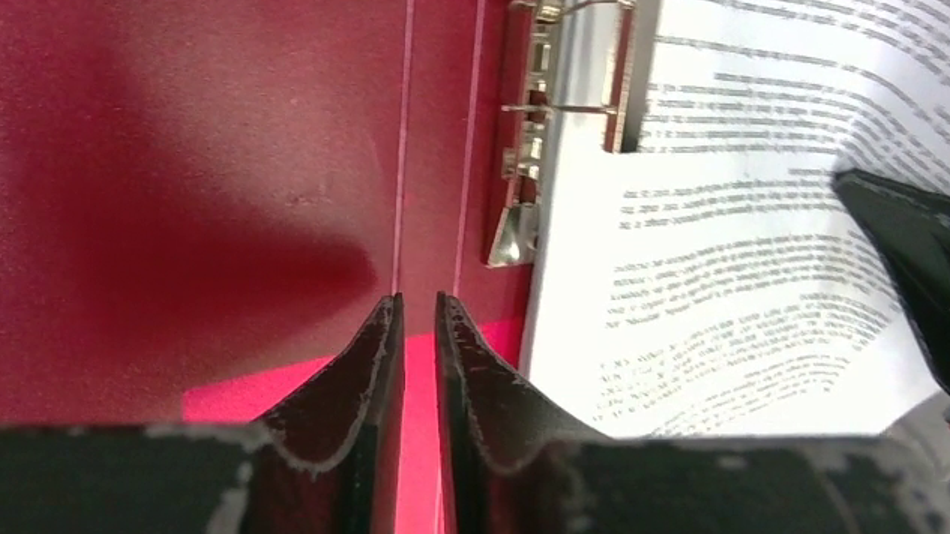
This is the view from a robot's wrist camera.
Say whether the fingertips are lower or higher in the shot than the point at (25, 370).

higher

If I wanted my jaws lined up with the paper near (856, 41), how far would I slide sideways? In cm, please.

15.0 cm to the right

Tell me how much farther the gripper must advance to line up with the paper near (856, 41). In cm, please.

11.0 cm

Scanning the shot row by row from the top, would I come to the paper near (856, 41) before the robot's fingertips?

yes

